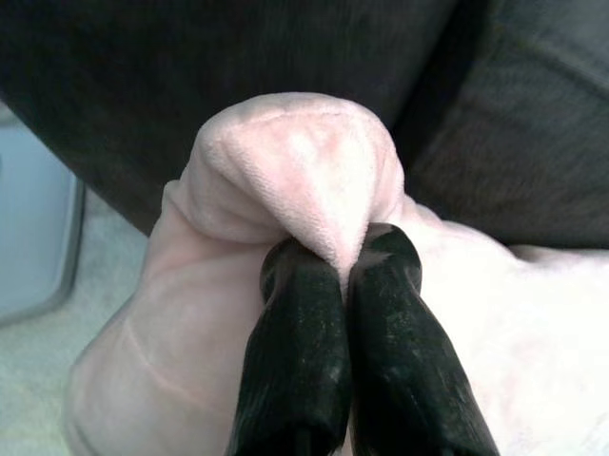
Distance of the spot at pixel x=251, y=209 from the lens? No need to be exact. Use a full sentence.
Looking through the camera, the spot at pixel x=251, y=209 is about 90 millimetres away.
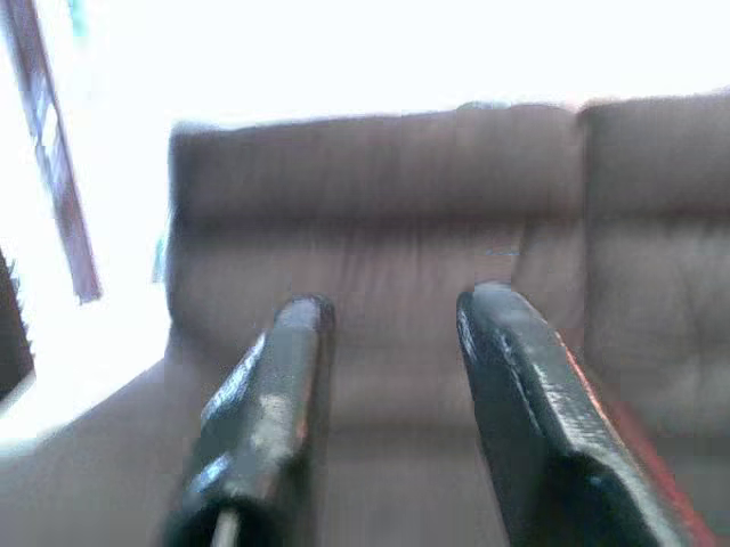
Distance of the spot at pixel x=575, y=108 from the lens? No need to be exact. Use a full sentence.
Looking through the camera, the spot at pixel x=575, y=108 is about 749 millimetres away.
